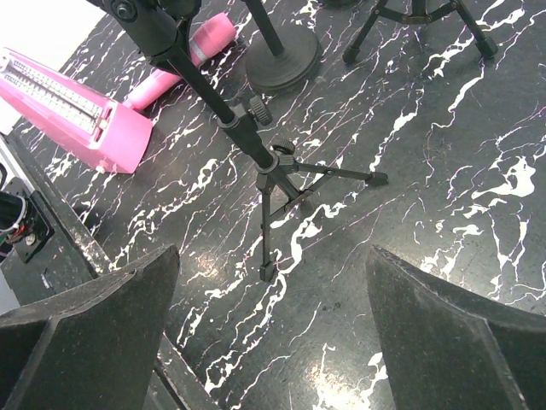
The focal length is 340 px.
(1) Looking at the image, does the black tripod stand near (420, 16) sit to the right of the end effector?
(a) No (b) Yes
Solution: b
(2) What is the lateral distance, with direction, from the gripper tips to the pink microphone near (217, 32)?
(a) left by 3.3 in (b) right by 3.3 in
Solution: a
(3) If we only count the gripper's forward direction, how far is the black tripod stand near (420, 16) from the fingertips?
(a) 26.9 in (b) 12.8 in (c) 39.0 in (d) 18.5 in
Solution: b
